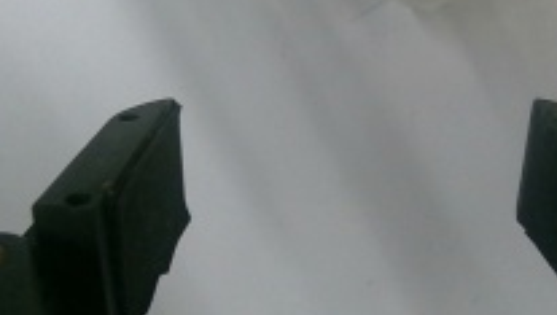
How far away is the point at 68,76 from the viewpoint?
21.3cm

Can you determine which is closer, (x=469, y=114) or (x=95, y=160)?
(x=95, y=160)

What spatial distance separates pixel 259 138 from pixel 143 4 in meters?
0.064

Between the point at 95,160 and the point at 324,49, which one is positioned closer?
the point at 95,160

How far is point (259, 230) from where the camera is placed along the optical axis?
0.222 m

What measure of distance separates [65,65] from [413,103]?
0.127 m

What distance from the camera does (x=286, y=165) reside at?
0.716ft

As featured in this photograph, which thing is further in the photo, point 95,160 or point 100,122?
point 100,122

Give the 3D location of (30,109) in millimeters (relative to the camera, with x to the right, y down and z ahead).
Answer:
(-89, -18, 215)

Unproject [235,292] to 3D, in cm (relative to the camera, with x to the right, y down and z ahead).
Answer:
(-1.6, 5.1, 22.6)

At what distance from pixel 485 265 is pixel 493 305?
17 millimetres

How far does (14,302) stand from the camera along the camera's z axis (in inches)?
2.50

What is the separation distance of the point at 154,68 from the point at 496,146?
0.130 meters

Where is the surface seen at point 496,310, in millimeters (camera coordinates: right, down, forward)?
(85, 59, 226)

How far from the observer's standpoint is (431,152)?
0.217 m

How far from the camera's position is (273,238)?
0.222m

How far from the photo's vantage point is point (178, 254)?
0.732ft

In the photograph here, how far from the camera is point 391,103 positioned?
21.4cm

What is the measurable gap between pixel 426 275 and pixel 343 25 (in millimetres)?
100

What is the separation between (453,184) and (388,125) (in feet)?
0.110

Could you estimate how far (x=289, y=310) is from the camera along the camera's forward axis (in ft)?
0.743
